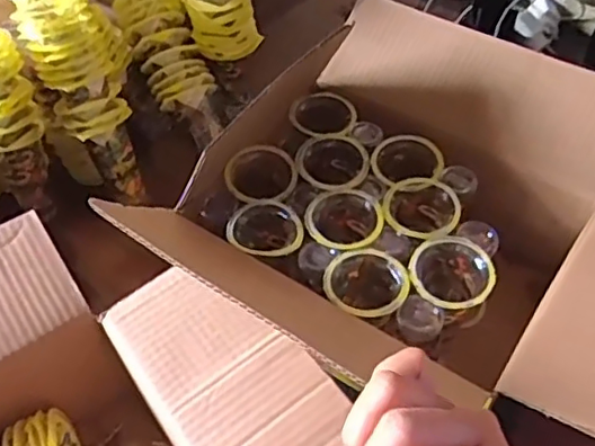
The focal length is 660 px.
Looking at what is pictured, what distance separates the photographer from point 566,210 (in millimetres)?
664

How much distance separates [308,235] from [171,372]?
17.7 cm

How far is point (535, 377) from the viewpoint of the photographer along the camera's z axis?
49.8cm

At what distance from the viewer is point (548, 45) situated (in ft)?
3.29

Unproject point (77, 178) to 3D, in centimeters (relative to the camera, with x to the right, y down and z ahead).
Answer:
(-28.0, -5.6, 83.9)

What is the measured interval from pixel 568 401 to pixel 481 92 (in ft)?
1.11

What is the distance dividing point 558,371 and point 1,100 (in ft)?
1.90

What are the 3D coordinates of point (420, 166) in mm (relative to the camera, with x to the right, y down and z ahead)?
(130, -60, 703)

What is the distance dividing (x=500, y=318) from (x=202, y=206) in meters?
0.30

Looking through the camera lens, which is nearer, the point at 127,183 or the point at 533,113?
the point at 533,113

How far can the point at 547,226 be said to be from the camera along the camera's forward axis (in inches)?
27.91

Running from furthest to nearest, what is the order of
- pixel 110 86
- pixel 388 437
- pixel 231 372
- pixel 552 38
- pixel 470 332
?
pixel 552 38 > pixel 110 86 > pixel 470 332 > pixel 231 372 > pixel 388 437

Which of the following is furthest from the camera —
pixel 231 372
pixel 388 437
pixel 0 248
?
pixel 0 248

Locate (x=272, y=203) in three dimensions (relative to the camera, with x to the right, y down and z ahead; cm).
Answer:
(-2.5, -1.9, 64.6)

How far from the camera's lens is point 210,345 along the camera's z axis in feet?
1.76

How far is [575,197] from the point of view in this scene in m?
0.65

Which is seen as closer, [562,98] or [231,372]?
[231,372]

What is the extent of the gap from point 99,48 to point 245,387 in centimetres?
40.3

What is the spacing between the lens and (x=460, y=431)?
234mm

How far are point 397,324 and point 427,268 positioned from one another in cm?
9.9

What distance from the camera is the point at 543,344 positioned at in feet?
1.68

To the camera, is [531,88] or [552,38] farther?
[552,38]

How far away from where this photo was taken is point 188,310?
1.835 feet
